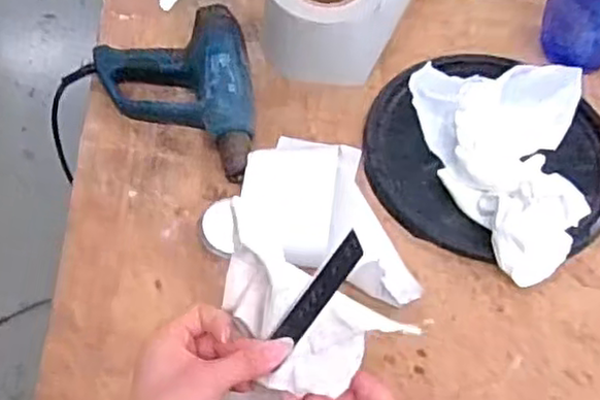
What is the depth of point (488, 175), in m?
0.825
